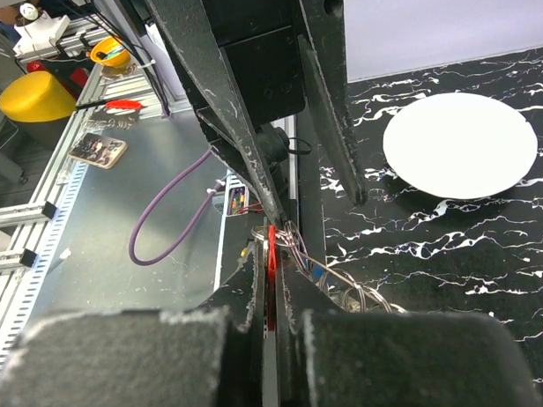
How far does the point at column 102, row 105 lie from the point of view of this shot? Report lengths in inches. Somewhere near 35.0 in.
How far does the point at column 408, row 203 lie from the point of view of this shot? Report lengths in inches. The camera is 20.5 in from the point at column 408, row 203.
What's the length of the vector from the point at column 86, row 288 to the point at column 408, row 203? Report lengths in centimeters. Somewhere around 54.5 cm.
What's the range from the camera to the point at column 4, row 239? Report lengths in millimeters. Maybe 686 mm.
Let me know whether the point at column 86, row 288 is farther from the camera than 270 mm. Yes.
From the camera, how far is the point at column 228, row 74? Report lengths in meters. It's 0.139 m away.
